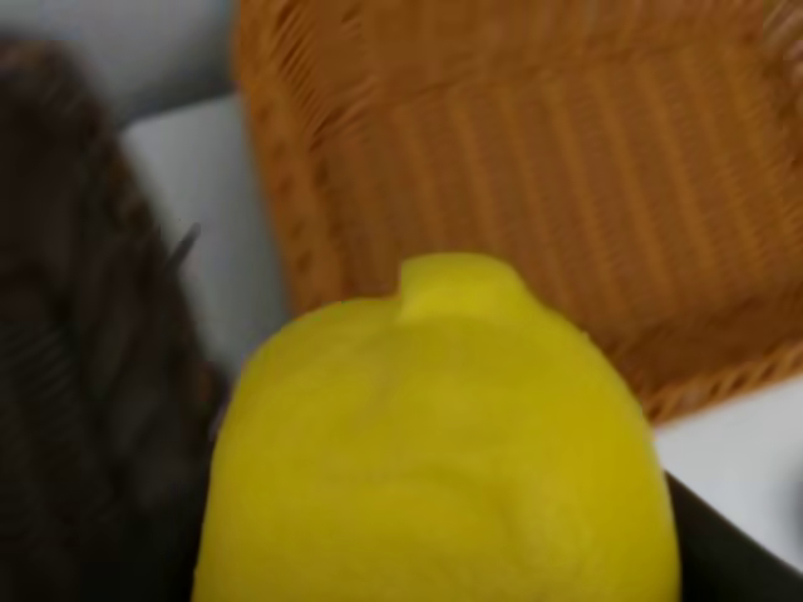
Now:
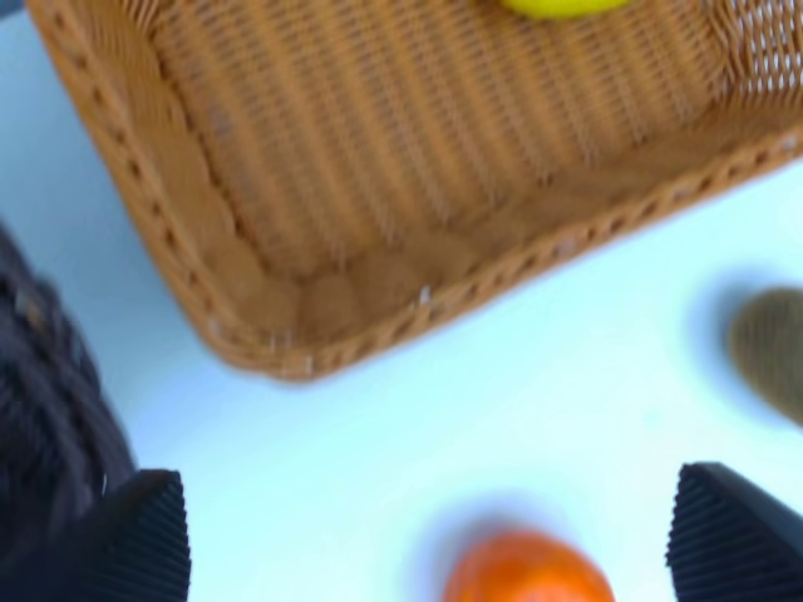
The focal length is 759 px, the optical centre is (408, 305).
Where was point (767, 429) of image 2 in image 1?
out of view
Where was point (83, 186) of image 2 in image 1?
[222, 266]
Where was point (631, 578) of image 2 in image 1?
out of view
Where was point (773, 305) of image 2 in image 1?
out of view
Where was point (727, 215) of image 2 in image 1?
out of view
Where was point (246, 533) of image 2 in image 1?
out of view
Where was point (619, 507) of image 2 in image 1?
out of view
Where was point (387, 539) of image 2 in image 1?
out of view
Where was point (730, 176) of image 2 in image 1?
out of view
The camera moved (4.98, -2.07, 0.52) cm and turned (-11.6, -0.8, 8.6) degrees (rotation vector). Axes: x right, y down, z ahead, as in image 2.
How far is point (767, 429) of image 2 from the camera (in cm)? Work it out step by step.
Same point in image 1: out of view, so can't triangulate
Depth ≈ 37.0 cm
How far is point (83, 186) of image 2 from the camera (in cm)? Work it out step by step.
Same point in image 1: (222, 266)
Lens distortion: small
With the camera's turn undone = (222, 266) rotated by (11.6, 0.8, -8.6) degrees = (213, 138)
Disparity in x = 213 - 83 = 130 px
Pixels from centre = 213 - 408 = -195 px
Depth = (focal length * move right - pixels from centre * move ahead) / disparity = (759 * 4.98 - (-195) * 0.52) / 130 = (3779.82 - (-101.4)) / 130 = 3881.22 / 130 = 29.9 cm
